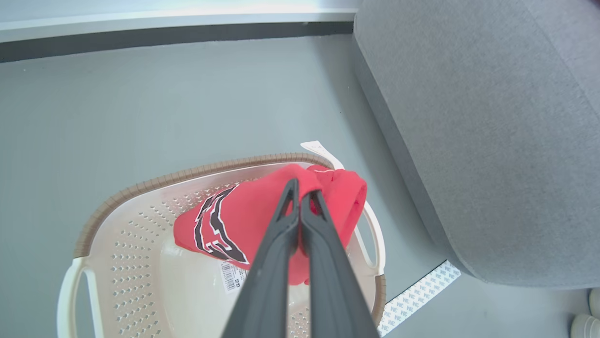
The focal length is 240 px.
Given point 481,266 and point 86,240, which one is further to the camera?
point 481,266

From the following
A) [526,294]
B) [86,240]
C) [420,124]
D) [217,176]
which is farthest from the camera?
[526,294]

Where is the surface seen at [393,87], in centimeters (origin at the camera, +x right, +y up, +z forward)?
(15.9, 13.9, 40.4)

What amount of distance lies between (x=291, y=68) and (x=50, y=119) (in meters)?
0.43

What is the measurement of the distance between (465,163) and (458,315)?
335 mm

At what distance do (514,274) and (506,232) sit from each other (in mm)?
67

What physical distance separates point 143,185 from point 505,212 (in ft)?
1.41

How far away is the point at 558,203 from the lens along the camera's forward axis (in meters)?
0.25

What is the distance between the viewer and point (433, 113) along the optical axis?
0.35 meters

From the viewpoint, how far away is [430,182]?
377mm

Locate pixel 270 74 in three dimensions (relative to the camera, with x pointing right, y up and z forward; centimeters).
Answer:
(-6.3, 19.8, 49.9)

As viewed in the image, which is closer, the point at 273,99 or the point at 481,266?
the point at 481,266

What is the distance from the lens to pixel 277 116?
47.1 centimetres

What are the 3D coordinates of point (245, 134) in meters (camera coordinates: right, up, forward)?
(-0.102, 0.064, 0.437)

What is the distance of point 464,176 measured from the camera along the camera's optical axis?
326mm

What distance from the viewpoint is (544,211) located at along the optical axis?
257 mm

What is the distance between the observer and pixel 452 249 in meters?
0.36

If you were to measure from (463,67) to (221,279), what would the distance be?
456 mm

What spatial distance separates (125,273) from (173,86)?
319 mm

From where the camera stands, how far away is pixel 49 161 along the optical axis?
0.32 meters

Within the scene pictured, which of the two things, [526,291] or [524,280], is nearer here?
[524,280]

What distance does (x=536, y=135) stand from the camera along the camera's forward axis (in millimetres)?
257

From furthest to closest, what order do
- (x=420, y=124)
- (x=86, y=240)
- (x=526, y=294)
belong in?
(x=526, y=294) > (x=420, y=124) > (x=86, y=240)
